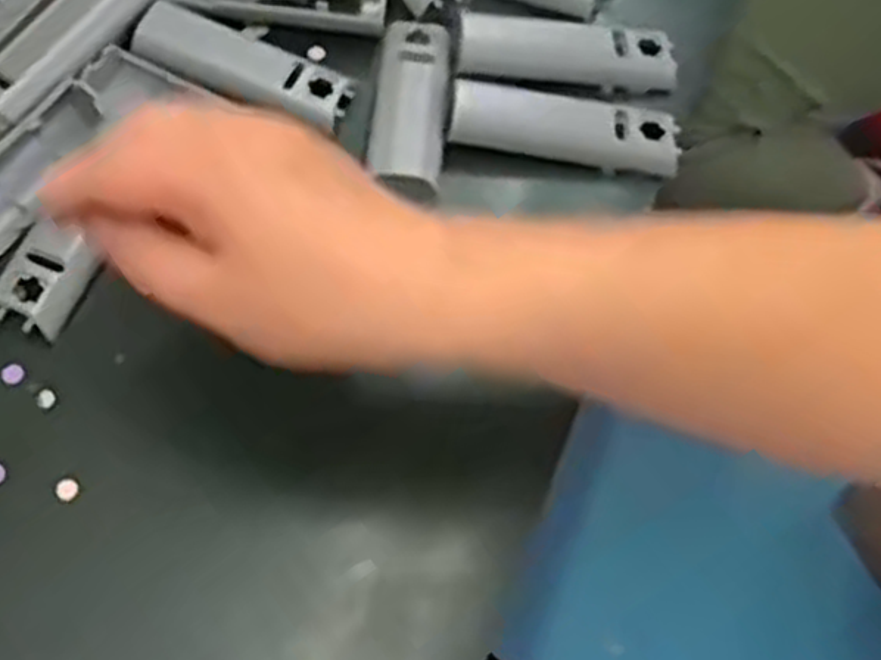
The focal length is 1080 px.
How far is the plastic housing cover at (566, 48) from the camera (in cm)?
50.9
